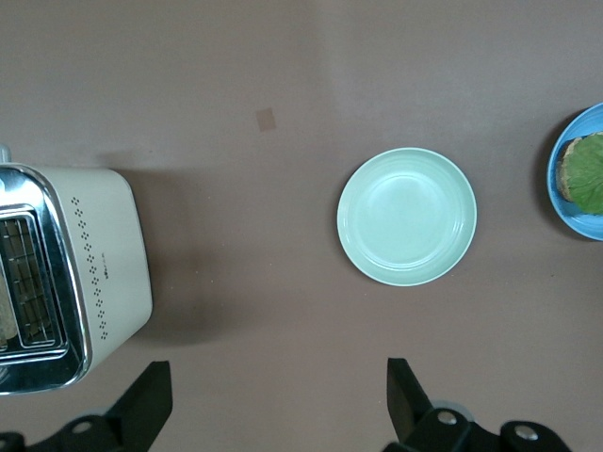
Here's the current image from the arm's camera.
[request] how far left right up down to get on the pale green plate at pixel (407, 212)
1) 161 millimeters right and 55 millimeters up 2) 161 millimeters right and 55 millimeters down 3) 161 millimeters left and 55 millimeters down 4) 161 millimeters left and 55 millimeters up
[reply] 1
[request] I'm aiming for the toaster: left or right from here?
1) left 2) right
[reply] 1
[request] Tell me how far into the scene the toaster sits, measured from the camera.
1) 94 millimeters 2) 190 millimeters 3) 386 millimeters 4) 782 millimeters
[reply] 3
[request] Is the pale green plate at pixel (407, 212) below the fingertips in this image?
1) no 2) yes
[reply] 1
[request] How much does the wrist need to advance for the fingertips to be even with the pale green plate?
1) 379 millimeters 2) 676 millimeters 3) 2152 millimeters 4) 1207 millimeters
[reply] 1
